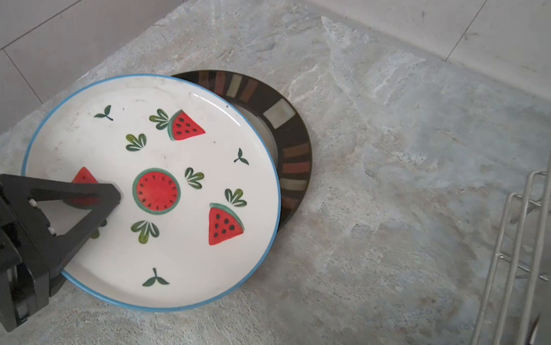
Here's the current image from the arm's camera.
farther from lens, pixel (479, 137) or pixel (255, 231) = pixel (479, 137)
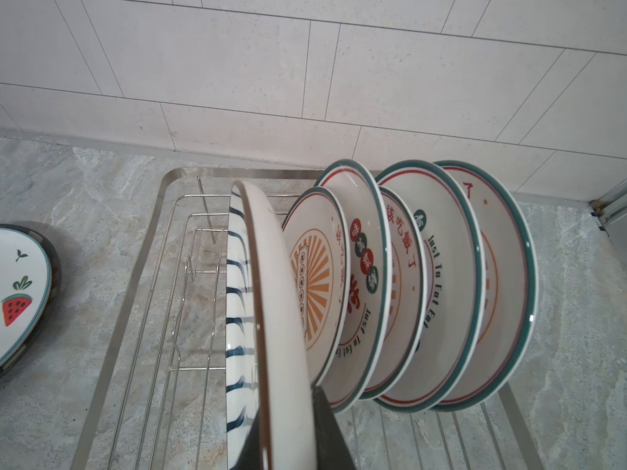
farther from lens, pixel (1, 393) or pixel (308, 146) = pixel (308, 146)
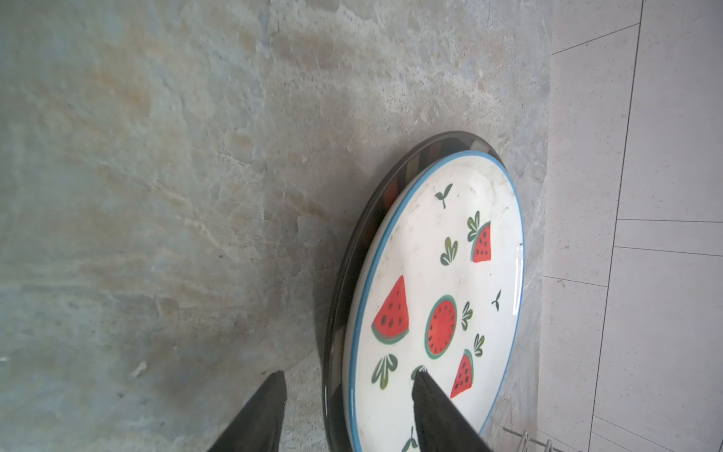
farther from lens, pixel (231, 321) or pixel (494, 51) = pixel (494, 51)
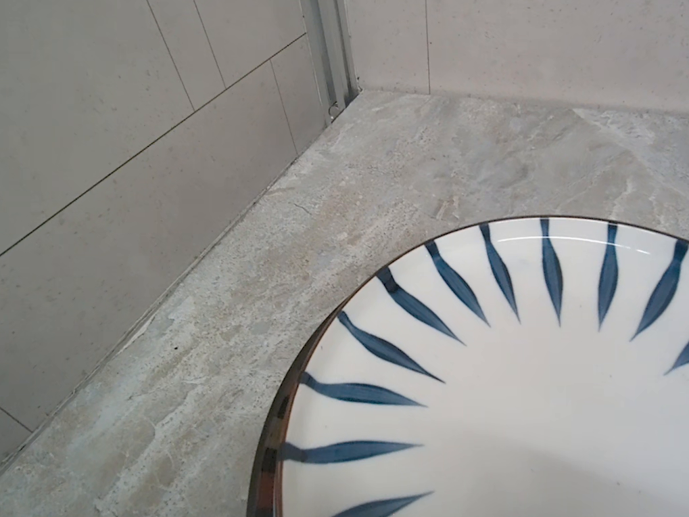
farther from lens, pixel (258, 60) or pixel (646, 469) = pixel (258, 60)
